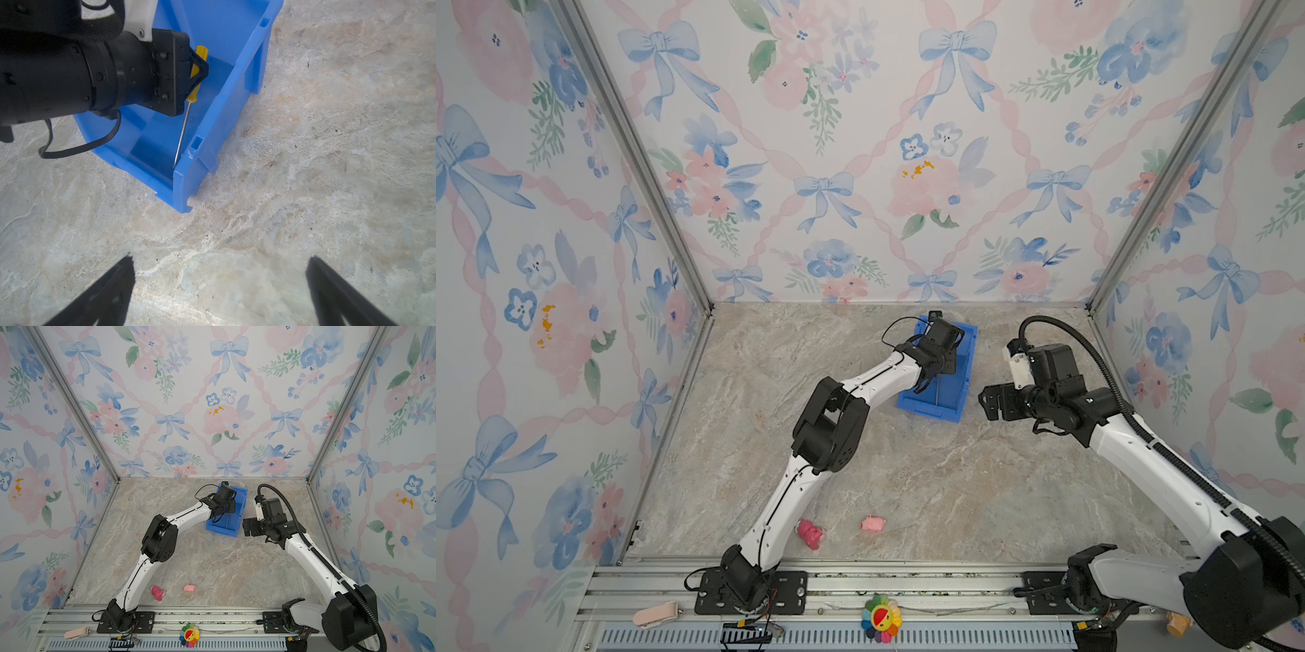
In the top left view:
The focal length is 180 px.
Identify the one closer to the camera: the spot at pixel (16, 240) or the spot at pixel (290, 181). The spot at pixel (290, 181).
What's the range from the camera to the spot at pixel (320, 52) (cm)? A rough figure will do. 29 centimetres.
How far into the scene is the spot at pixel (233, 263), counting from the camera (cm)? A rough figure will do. 24 centimetres.
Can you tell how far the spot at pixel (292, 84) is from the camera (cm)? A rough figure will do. 29 centimetres.
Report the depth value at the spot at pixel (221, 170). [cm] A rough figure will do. 27 centimetres.
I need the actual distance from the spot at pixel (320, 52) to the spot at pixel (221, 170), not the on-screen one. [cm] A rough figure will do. 24 centimetres.
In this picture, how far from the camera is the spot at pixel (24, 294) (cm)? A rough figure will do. 27 centimetres.
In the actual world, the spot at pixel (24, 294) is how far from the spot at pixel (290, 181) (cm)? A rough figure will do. 41 centimetres.
